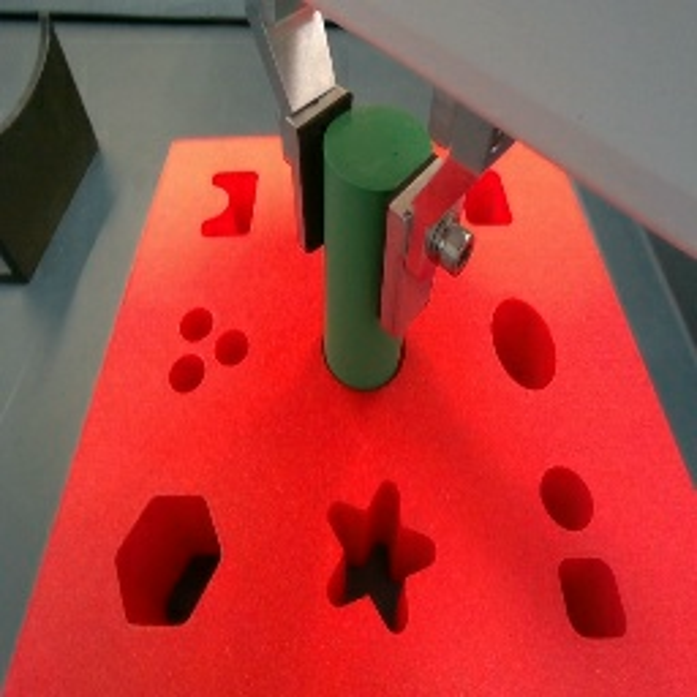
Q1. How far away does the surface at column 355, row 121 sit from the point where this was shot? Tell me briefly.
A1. Roughly 13.1 cm from the viewpoint.

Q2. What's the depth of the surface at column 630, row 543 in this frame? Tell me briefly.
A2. Roughly 14.2 cm.

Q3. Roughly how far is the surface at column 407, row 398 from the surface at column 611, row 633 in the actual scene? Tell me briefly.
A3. Best guess: 8.9 cm.

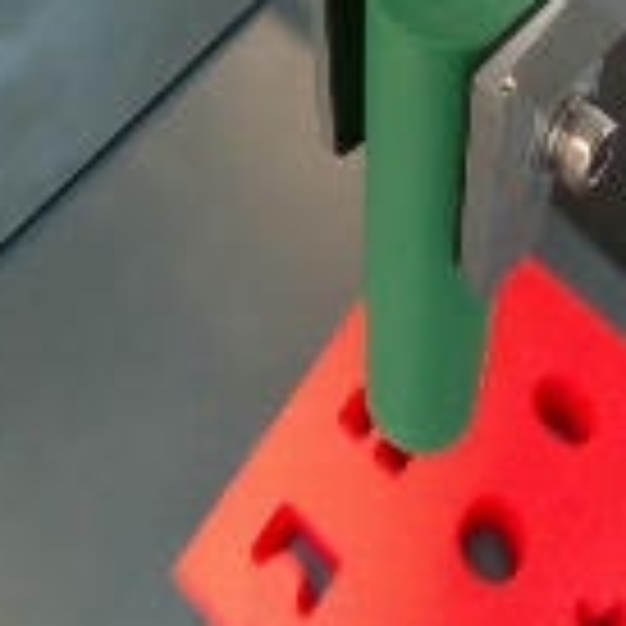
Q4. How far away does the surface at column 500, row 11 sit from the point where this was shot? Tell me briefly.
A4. Roughly 11.8 cm from the viewpoint.

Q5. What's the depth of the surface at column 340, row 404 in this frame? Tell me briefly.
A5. Roughly 39.7 cm.

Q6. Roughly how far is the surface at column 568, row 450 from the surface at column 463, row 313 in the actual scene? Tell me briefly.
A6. Best guess: 23.9 cm.

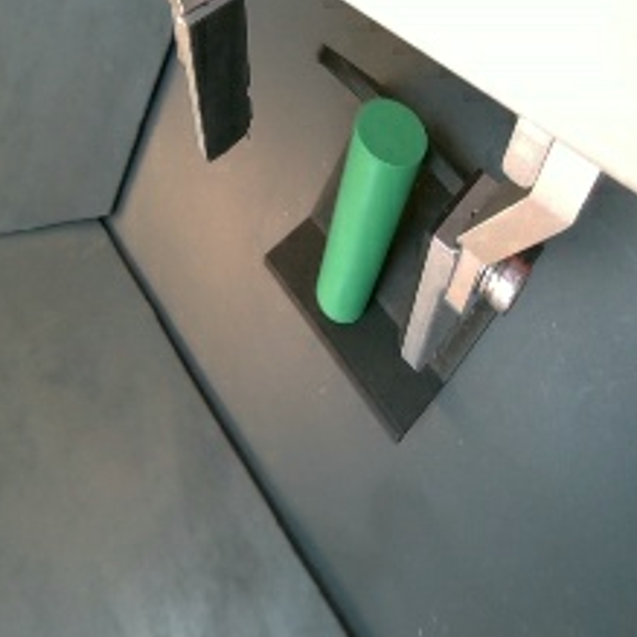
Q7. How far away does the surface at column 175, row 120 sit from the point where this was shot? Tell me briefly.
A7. Roughly 36.9 cm from the viewpoint.

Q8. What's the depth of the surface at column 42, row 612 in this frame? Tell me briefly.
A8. Roughly 31.2 cm.

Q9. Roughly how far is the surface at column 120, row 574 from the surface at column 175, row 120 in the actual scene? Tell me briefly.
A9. Best guess: 26.9 cm.

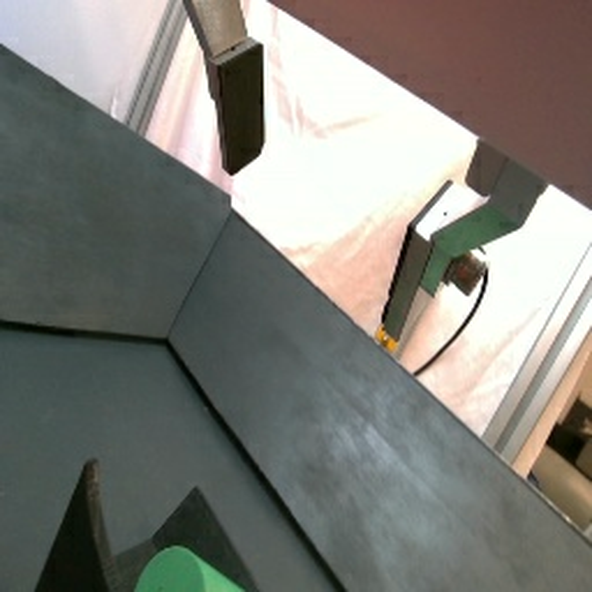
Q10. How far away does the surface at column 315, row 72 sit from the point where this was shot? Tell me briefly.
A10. Roughly 68.7 cm from the viewpoint.

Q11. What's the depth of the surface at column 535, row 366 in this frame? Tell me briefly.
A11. Roughly 43.9 cm.

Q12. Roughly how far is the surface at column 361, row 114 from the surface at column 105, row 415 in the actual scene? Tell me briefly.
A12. Best guess: 52.2 cm.

